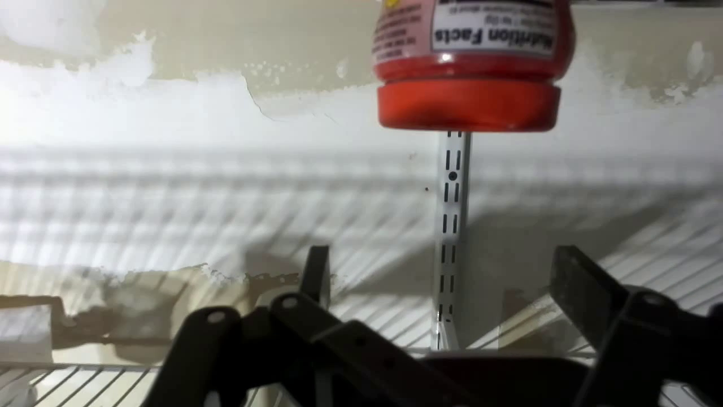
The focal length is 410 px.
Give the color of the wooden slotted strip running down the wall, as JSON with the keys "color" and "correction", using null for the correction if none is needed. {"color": "white", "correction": "The slotted strip looks like metal, not wood."}
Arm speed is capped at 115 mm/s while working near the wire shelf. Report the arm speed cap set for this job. 115 mm/s
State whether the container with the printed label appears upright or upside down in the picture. Upside down
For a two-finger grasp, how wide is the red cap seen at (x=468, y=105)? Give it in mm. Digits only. 16
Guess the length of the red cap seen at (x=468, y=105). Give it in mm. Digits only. 59
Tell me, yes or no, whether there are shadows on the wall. Yes, striped and solid shadows fall across the wall.
